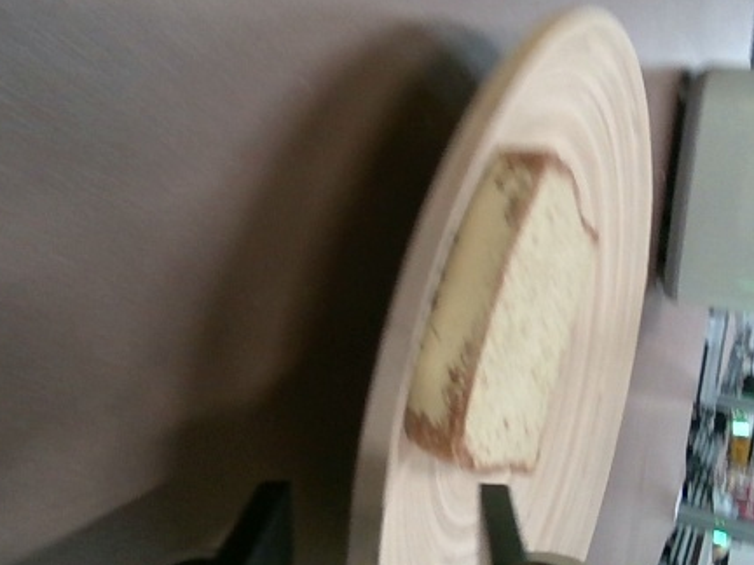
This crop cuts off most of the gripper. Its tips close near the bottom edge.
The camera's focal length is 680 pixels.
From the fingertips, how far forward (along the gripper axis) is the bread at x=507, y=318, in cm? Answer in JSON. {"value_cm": 4.4}
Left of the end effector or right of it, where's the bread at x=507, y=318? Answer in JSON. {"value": "right"}
